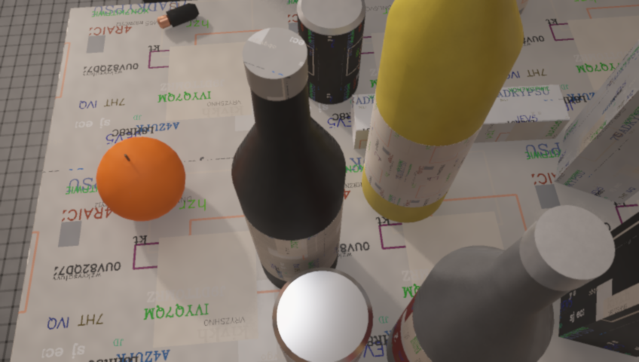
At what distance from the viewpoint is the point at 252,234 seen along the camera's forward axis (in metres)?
0.39

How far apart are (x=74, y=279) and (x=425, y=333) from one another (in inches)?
14.04

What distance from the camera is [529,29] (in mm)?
636

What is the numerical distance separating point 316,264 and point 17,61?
70.77 inches

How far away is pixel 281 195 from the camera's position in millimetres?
311

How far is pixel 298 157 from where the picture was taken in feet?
0.97

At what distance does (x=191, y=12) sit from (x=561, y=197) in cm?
47.2

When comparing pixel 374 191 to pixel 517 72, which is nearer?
pixel 374 191

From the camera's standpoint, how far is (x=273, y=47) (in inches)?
9.46

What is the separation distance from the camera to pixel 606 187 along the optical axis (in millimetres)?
517

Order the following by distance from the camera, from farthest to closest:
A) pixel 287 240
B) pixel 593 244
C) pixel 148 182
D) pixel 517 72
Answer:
pixel 517 72 → pixel 148 182 → pixel 287 240 → pixel 593 244

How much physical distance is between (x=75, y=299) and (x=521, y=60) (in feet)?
1.80

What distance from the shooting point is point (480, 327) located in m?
0.26

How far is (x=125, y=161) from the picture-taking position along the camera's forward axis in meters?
0.47

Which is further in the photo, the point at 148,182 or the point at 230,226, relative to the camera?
the point at 230,226

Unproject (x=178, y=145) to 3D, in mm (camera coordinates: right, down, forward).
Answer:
(-153, -38, 564)

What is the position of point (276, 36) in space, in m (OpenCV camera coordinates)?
(-0.020, -0.068, 0.243)
